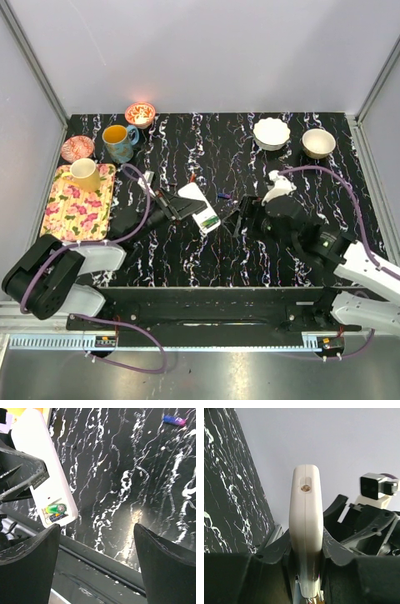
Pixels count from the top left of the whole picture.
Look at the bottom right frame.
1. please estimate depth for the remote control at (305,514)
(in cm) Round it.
7
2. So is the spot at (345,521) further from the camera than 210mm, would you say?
Yes
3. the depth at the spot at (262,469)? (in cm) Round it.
75
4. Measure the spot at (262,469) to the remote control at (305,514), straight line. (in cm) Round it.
72
